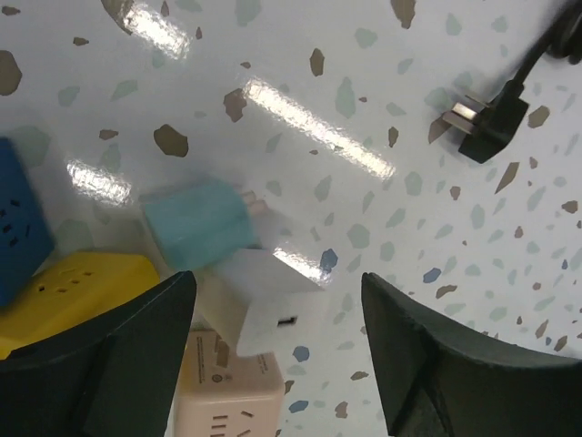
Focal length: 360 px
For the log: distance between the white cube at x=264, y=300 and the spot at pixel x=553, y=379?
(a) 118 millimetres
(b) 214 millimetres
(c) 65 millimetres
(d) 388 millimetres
(a) 118 millimetres
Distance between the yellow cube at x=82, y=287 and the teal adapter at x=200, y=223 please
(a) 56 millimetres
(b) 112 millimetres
(a) 56 millimetres
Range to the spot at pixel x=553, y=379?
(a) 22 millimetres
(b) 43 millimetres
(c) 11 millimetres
(b) 43 millimetres
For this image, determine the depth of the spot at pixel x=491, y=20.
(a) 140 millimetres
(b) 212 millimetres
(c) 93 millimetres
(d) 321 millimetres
(b) 212 millimetres
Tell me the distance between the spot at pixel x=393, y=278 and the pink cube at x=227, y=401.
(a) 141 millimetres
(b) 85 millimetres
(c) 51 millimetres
(a) 141 millimetres
